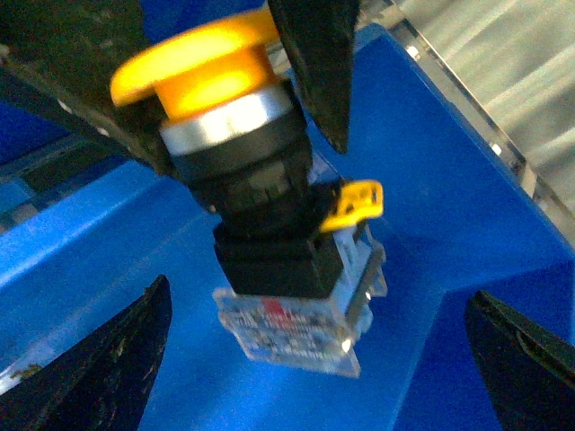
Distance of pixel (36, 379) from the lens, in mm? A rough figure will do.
64 mm
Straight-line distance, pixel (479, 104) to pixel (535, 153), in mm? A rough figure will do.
179 mm
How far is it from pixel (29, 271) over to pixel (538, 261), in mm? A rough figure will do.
476 mm
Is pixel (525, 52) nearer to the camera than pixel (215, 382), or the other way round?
pixel (215, 382)
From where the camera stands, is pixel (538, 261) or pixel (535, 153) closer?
pixel (538, 261)
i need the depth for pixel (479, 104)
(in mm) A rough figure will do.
846 mm
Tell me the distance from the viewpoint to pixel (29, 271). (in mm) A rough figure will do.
155 mm
